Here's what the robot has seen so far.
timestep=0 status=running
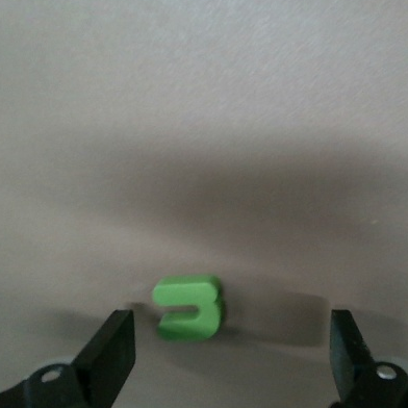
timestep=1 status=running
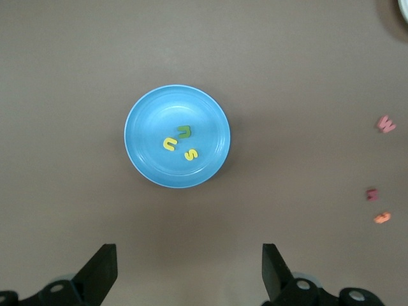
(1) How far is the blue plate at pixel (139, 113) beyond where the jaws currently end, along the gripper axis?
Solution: Approximately 30.5 centimetres.
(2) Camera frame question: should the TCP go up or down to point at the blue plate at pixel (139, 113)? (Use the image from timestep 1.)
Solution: Up.
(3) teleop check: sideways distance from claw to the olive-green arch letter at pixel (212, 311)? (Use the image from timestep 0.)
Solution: Left 0.7 centimetres.
